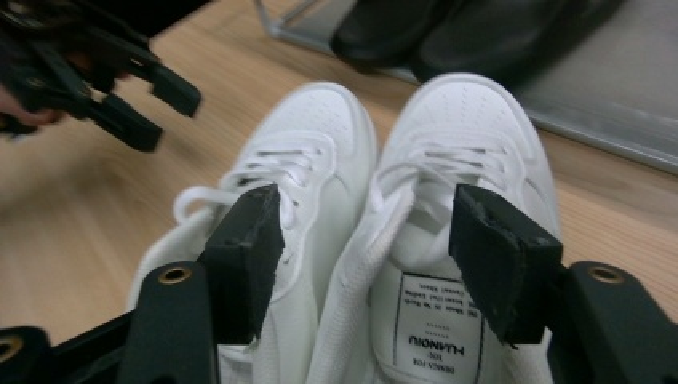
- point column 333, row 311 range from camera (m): 0.122
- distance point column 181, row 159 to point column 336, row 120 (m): 0.177
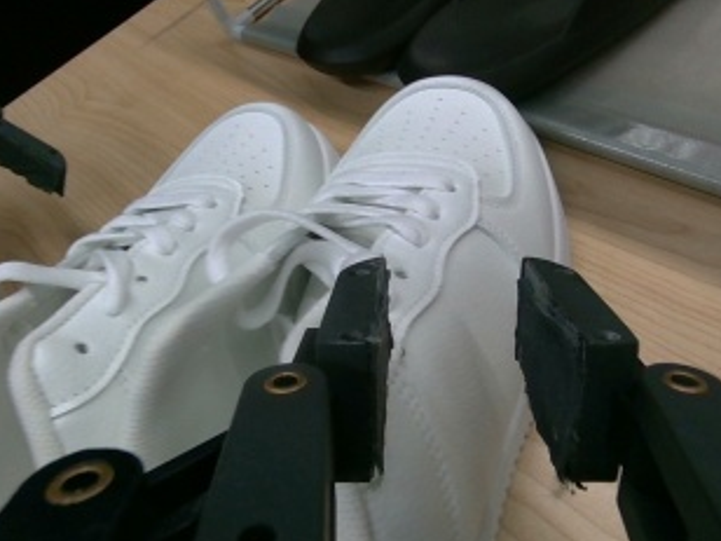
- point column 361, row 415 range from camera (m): 0.077
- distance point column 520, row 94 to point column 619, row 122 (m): 0.051
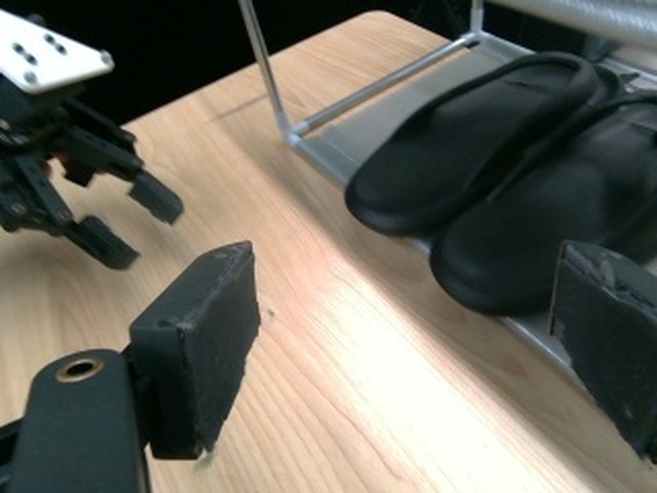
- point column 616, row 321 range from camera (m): 0.074
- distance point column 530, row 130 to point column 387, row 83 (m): 0.200
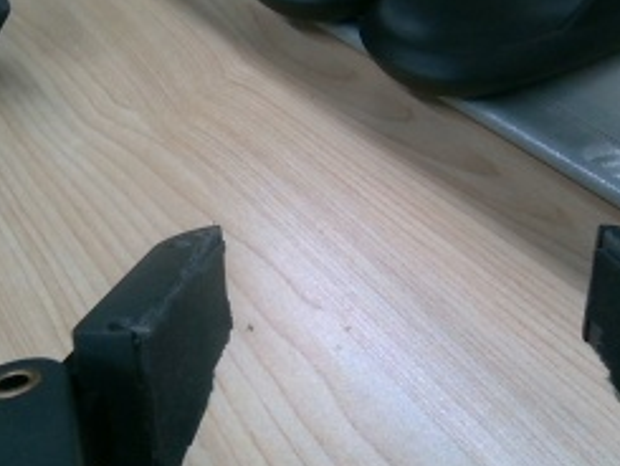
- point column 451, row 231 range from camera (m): 0.213
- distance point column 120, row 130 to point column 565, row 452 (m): 0.239
